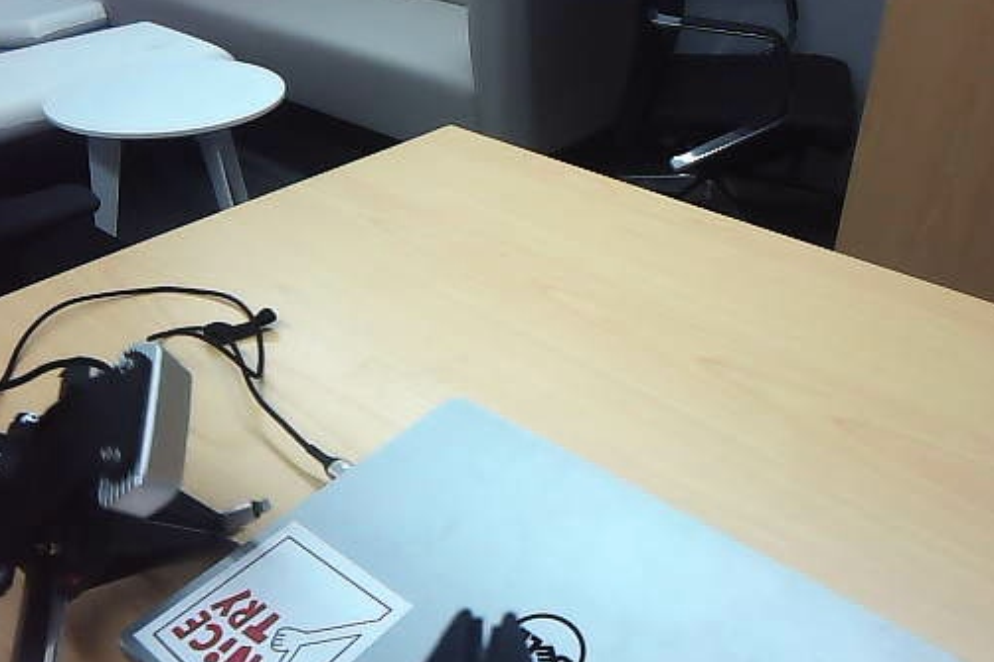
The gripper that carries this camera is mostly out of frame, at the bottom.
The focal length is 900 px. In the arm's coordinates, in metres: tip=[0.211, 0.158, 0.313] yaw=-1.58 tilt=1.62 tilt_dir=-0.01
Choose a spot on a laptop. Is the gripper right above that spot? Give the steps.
Laptop: pixel (692, 659)
Where the gripper would land: below the picture
Gap right in the picture ≈ 0.074 m
Gap up in the picture ≈ 0.219 m
Picture right, in the arm's axes = (cos(yaw), sin(yaw)) = (cos(-1.58), sin(-1.58)) = (-0.009, -1.000)
Picture up, in the arm's axes = (-sin(yaw), cos(yaw)) = (1.000, -0.009)
Move = gap right × picture right + gap up × picture up = 0.074 × (-0.009, -1.000) + 0.219 × (1.000, -0.009) = (0.218, -0.076) m
New position = tip + move = (0.211, 0.158) + (0.218, -0.076) = (0.429, 0.082) m
Distance to move = √(0.218² + (-0.076)²) = 0.231 m
Lined up (within 0.02 m)? 0.231 ≥ 0.02, so no
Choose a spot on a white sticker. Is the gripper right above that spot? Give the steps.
White sticker: pixel (275, 625)
Where the gripper would land: below the picture
Gap right in the picture ≈ -0.120 m
Gap up in the picture ≈ 0.229 m
Picture right, in the arm's axes = (cos(yaw), sin(yaw)) = (cos(-1.58), sin(-1.58)) = (-0.009, -1.000)
Picture up, in the arm's axes = (-sin(yaw), cos(yaw)) = (1.000, -0.009)
Move = gap right × picture right + gap up × picture up = -0.120 × (-0.009, -1.000) + 0.229 × (1.000, -0.009) = (0.230, 0.118) m
New position = tip + move = (0.211, 0.158) + (0.230, 0.118) = (0.441, 0.276) m
Distance to move = √(0.230² + 0.118²) = 0.259 m
Lined up (within 0.02 m)? 0.259 ≥ 0.02, so no
